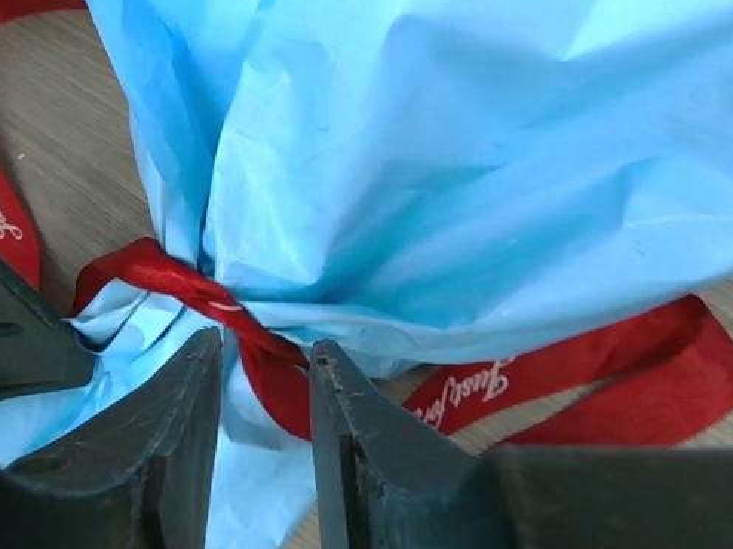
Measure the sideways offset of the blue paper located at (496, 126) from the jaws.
right by 2.0 in

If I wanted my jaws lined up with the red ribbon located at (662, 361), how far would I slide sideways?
right by 4.9 in

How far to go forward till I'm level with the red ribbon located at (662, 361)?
1.0 in

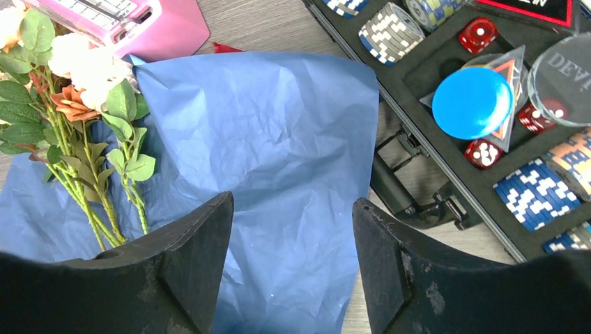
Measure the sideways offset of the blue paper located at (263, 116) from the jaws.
left by 1.0 in

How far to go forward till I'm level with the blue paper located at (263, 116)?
4.4 in

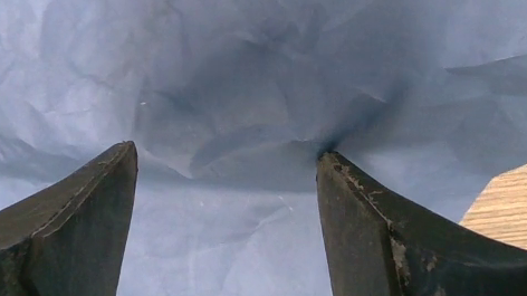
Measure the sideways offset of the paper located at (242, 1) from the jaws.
right by 0.2 in

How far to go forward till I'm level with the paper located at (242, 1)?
1.2 in

